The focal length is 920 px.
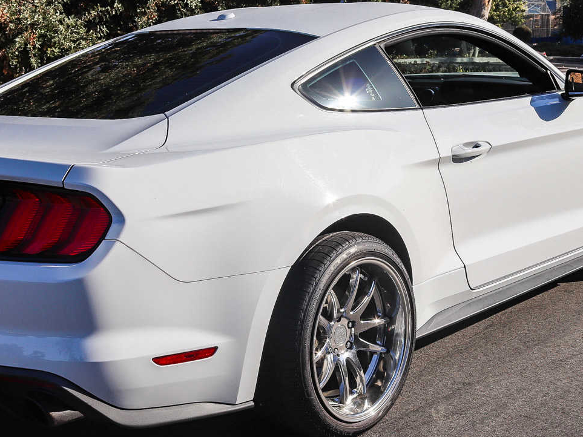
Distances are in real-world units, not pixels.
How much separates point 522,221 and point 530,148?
346 mm

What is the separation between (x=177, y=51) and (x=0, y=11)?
915 centimetres

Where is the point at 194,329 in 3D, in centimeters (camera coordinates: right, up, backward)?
(-31, -36, -294)

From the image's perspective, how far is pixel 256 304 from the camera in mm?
3079

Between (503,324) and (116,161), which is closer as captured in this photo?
(116,161)

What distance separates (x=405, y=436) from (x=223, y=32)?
1.92 metres

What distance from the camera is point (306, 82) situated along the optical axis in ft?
11.8

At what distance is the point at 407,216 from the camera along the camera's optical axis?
3.68 m

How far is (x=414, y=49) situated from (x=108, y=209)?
7.18ft

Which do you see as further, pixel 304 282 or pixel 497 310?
pixel 497 310

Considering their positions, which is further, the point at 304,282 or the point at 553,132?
the point at 553,132

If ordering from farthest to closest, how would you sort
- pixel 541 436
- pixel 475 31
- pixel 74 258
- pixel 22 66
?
pixel 22 66 → pixel 475 31 → pixel 541 436 → pixel 74 258

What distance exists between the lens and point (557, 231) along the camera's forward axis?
15.1 feet

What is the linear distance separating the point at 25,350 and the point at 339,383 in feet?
4.06

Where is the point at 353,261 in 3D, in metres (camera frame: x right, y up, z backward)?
(0.23, -0.16, -3.37)

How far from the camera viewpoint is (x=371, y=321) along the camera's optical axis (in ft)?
11.8

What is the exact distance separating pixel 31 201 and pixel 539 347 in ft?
8.81

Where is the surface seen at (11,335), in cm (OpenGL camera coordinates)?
(-86, -36, -278)

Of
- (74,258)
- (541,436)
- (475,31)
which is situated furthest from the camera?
(475,31)

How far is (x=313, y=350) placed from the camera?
3.27 m

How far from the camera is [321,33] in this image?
12.6 feet

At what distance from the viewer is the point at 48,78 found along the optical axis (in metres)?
4.16

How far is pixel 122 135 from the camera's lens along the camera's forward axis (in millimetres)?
3131
